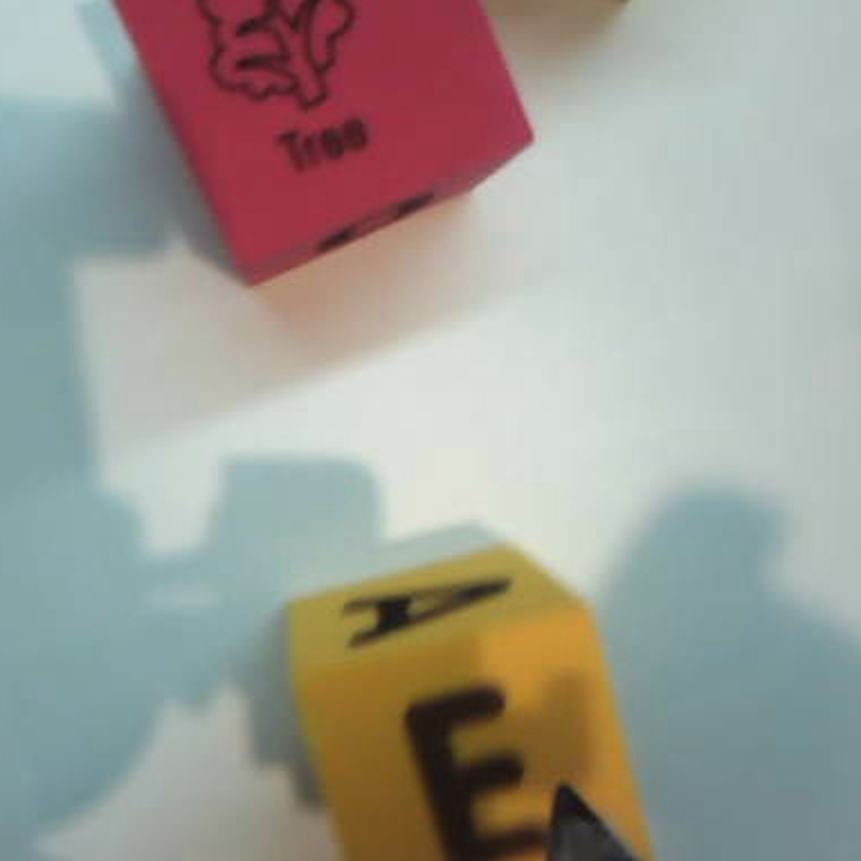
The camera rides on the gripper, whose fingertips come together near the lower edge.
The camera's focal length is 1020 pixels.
### What's the approach distance from the fingertips to the magenta Tree block at (x=309, y=66)? In millimeters, please.
93

### Which way is the E-topped yellow block at (x=468, y=760) from the fingertips, left or right, and how far? In millimeters, please.
32 right

### For a straight-on approach to the magenta Tree block at (x=309, y=66), what lateral and vertical repositioning does the gripper need first? In millimeters, please.
6 right and 51 up

### How far forward is the E-topped yellow block at (x=468, y=760), measured from the fingertips along where the gripper points? In millimeters, please.
54

